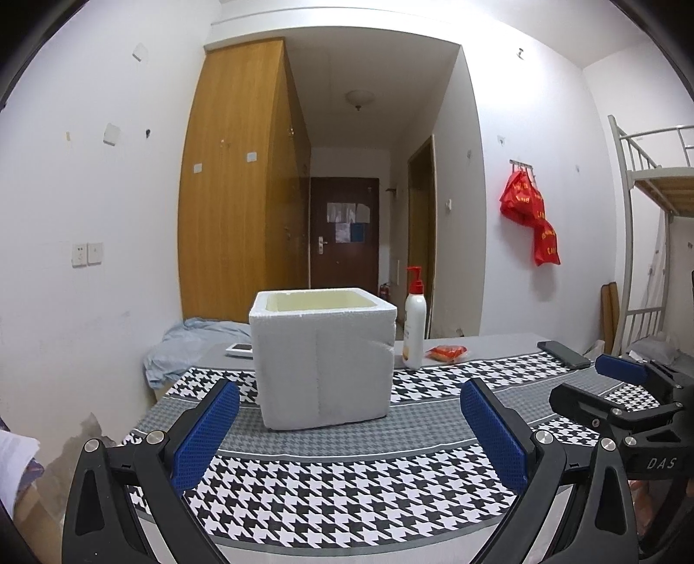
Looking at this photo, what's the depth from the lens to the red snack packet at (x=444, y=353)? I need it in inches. 21.1
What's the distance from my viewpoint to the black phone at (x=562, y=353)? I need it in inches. 19.3
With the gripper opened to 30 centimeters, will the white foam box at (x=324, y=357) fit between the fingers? yep
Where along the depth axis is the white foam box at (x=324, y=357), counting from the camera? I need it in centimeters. 31.1
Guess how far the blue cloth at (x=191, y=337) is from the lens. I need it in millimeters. 1272
